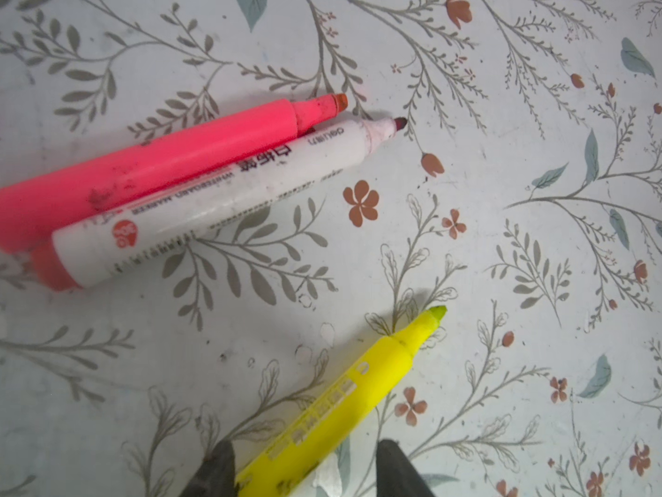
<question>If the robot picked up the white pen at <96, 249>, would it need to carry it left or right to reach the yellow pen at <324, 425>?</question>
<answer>Right</answer>
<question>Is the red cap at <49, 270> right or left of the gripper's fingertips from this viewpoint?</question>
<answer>Left</answer>
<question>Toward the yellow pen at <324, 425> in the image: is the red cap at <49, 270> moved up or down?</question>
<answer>Down</answer>
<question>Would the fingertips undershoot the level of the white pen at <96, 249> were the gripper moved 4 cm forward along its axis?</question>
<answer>No</answer>
